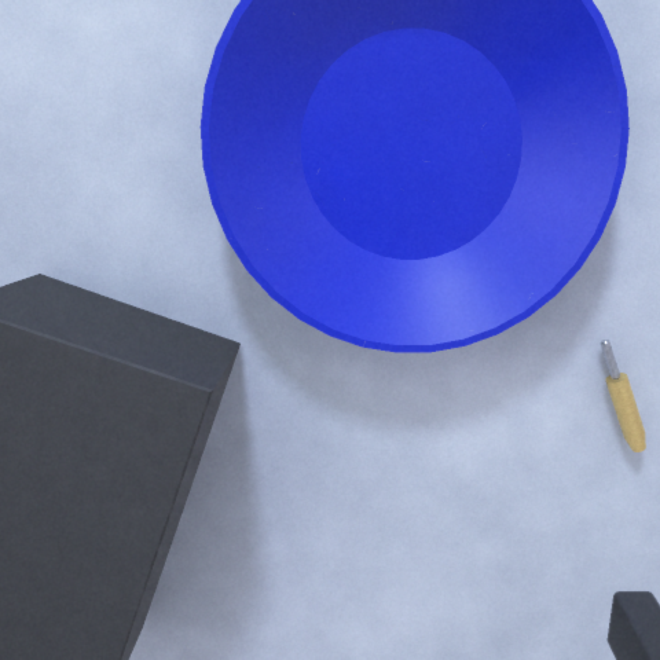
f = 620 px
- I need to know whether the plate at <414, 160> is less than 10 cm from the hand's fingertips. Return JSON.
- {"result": false}
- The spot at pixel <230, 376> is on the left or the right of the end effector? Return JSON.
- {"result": "left"}
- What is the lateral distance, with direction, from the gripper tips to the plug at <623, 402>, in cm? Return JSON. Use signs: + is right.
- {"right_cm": 11.9}
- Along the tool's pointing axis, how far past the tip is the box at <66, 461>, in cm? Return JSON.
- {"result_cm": 11.2}
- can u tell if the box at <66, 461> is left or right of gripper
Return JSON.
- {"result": "left"}
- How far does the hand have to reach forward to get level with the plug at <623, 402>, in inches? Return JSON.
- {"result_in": 6.7}
